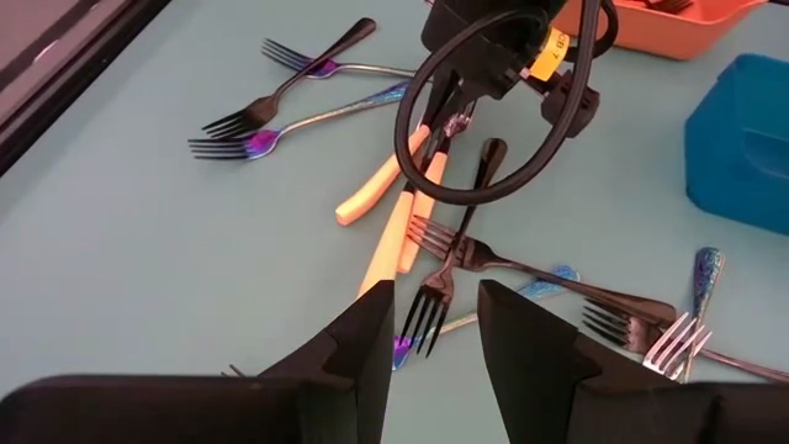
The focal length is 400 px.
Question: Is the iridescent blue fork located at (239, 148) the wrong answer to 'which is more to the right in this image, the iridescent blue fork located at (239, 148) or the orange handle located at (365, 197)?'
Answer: yes

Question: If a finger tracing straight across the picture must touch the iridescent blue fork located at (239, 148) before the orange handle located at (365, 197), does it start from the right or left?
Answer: left

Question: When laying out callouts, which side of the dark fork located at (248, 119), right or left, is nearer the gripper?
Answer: right

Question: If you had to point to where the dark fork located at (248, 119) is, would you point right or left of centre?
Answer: left

